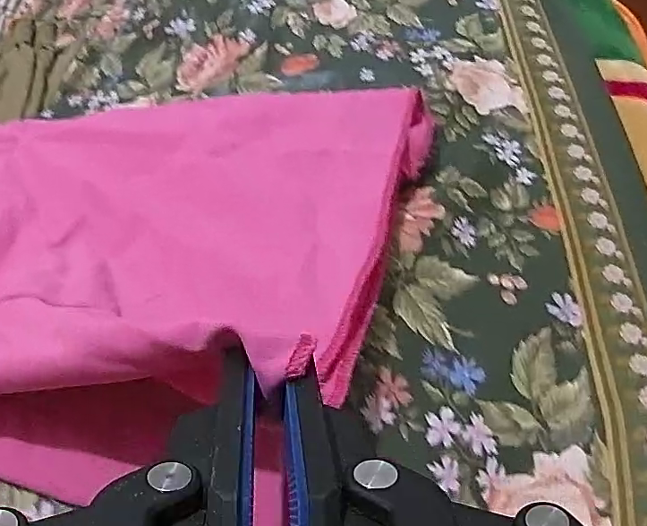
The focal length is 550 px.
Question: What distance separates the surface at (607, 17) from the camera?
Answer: Around 15.7 inches.

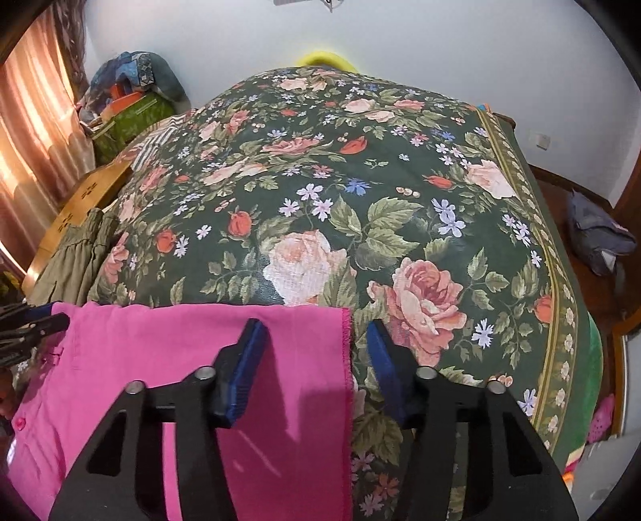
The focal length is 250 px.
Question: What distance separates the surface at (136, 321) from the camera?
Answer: Around 5.8 inches.

